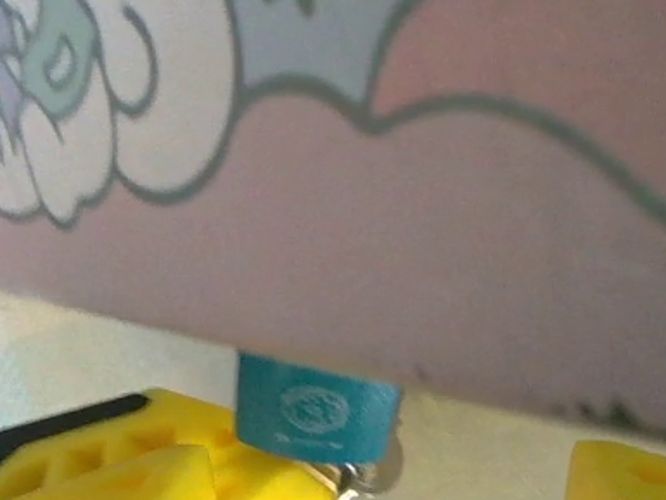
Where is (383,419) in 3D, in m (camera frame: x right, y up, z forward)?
(0.008, -0.027, 0.112)

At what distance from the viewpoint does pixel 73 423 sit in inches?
5.43

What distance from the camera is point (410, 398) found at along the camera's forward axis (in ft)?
0.494

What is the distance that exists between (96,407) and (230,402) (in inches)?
2.91

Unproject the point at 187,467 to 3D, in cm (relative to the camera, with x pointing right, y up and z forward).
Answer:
(-1.8, -2.7, 8.6)

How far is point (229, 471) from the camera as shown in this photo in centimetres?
11.6

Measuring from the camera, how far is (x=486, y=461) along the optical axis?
138mm

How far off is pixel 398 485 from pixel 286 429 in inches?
2.53

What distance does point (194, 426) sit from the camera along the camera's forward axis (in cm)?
12.7

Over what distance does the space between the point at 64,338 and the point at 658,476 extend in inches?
10.73

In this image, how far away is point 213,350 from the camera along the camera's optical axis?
0.209m

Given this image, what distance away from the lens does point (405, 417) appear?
0.153 metres

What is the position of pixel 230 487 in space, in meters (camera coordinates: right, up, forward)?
(-0.016, -0.038, 0.113)

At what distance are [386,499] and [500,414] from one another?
5.0cm

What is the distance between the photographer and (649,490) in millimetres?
73

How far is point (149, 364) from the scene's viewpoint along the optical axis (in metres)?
0.246
